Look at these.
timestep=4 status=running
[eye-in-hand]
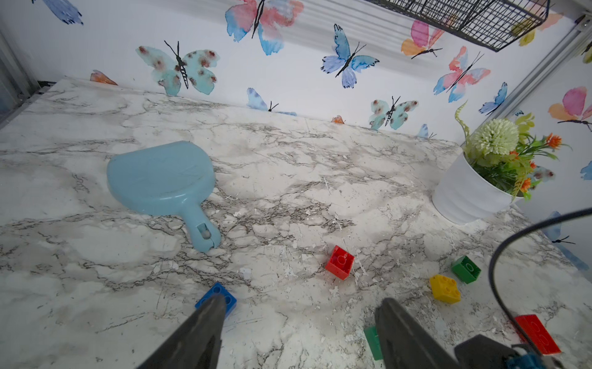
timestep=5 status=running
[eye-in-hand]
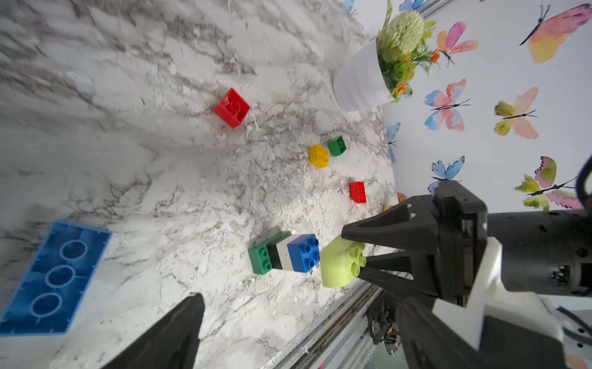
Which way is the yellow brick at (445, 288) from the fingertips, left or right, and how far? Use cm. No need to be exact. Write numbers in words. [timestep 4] Right by twenty-two centimetres
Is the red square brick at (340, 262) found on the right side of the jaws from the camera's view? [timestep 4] Yep
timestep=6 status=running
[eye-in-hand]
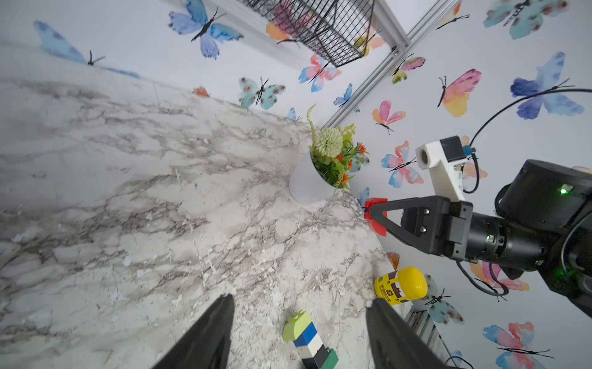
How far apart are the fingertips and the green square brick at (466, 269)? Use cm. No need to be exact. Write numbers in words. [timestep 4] Thirty-nine centimetres
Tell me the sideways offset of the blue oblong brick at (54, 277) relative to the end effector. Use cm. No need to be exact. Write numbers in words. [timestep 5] Left by sixteen centimetres
